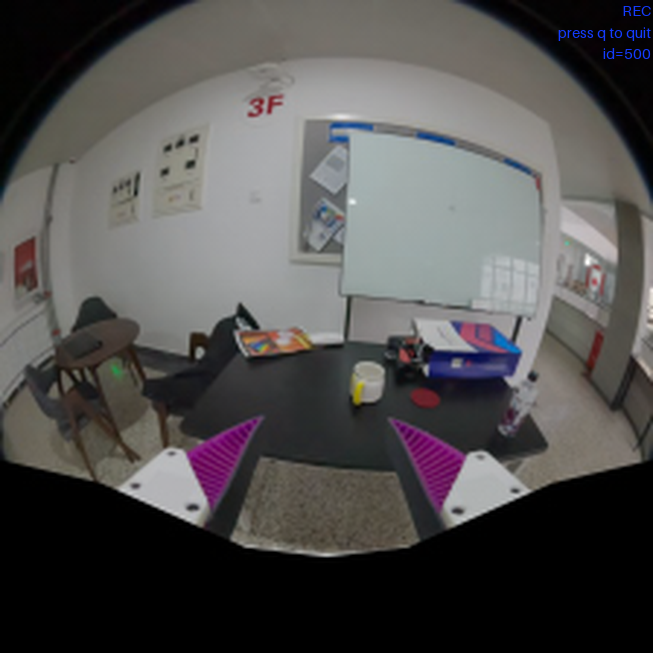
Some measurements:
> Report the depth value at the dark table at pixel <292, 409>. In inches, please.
24.9 inches
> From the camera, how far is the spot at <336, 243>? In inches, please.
62.6 inches
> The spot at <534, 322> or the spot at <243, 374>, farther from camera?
the spot at <534, 322>
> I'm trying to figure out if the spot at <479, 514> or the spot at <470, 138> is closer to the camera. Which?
the spot at <479, 514>
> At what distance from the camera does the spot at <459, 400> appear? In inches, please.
26.7 inches
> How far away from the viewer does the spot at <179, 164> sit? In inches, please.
56.2 inches
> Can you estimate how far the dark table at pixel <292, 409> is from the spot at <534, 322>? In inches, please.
83.0 inches
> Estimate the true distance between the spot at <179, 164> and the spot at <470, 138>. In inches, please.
85.8 inches
